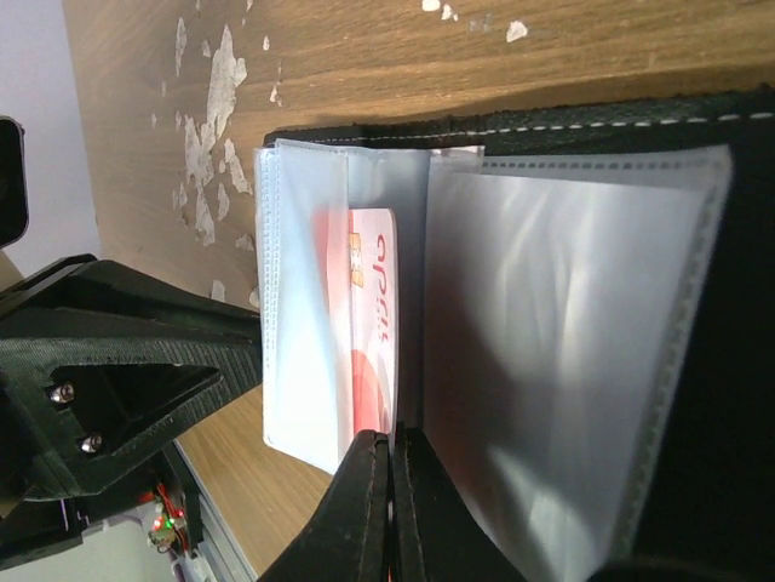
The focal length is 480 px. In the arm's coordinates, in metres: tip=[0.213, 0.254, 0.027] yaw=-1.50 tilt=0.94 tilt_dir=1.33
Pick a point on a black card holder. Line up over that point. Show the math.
Black card holder: pixel (709, 514)
Where the gripper would land: (440, 435)
Error right in the image ~ 0.051 m
Error up in the image ~ 0.010 m, after correcting for the viewing angle (in raw pixels, the point is below the landing spot)
Image right, in the arm's axes = (cos(yaw), sin(yaw)) = (cos(-1.50), sin(-1.50)) = (0.071, -0.997)
Image up, in the arm's axes = (-sin(yaw), cos(yaw)) = (0.997, 0.071)
Move = error right * image right + error up * image up = 0.051 * (0.071, -0.997) + 0.010 * (0.997, 0.071) = (0.014, -0.050) m
Goal = tip + move = (0.213, 0.254) + (0.014, -0.050) = (0.227, 0.204) m
Length of the move = sqrt(0.014**2 + (-0.050)**2) = 0.052 m
Already lined up (within 0.02 m)? 0.052 >= 0.02, so no
